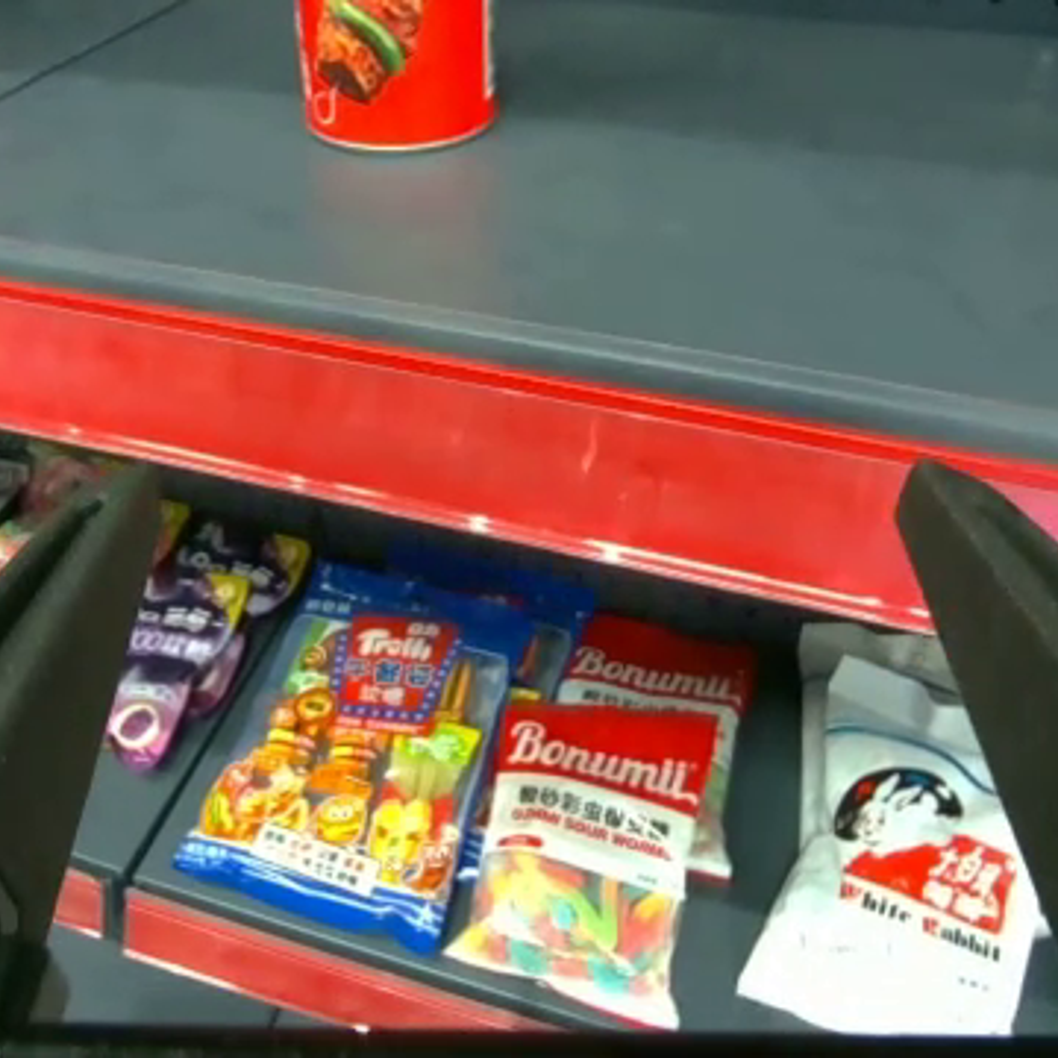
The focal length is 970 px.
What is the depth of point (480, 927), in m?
0.531
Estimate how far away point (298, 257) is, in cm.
25.6
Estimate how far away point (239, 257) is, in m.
0.256
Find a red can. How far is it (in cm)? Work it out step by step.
Pixel: (398, 54)
Opposite edges: (304, 74), (492, 74)
Apparent size = 492 − 304 = 188 px
Physical size ≈ 5.9 cm
Depth = focal length × physical size ÷ apparent size = 970 × 5.9 ÷ 188 = 30.4 cm
